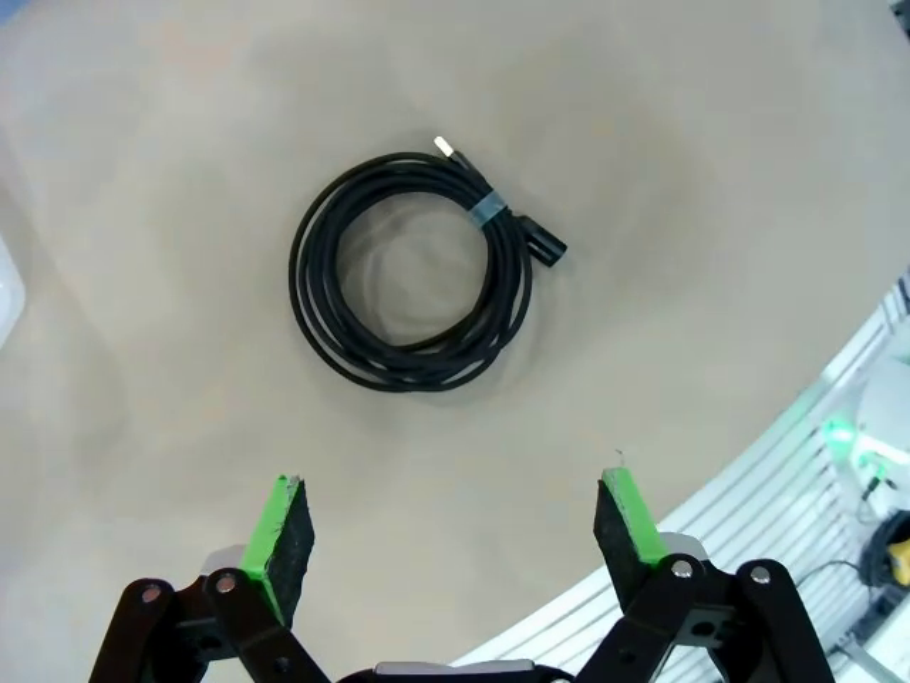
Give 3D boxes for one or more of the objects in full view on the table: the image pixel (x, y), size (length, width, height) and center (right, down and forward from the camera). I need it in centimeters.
1. coiled black cable: [461, 353], [13.5, 13.1, 2.2], [-2.4, -3.7, 27.4] cm

